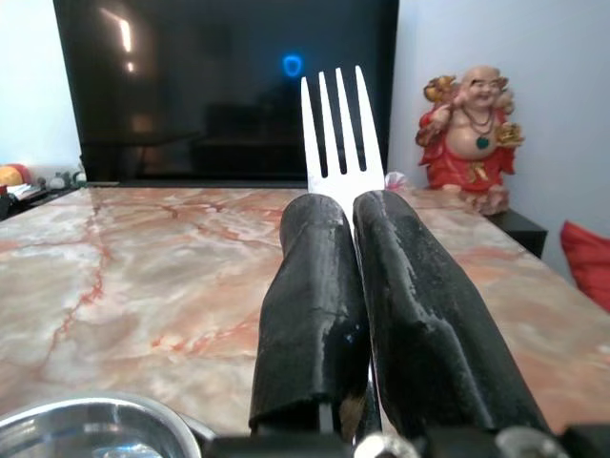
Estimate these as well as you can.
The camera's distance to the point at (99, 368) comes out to 265 mm.
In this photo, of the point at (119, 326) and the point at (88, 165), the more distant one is the point at (88, 165).
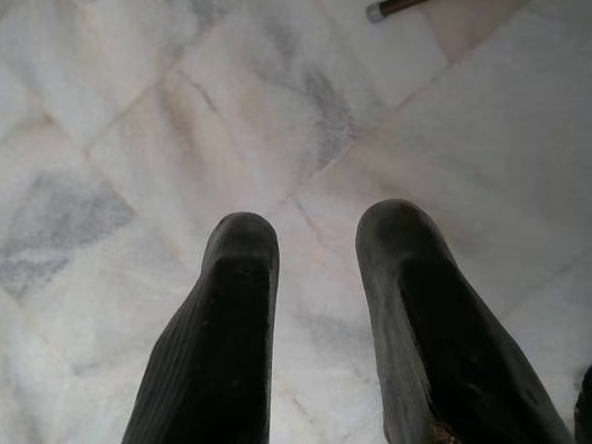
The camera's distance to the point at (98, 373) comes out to 669 mm.
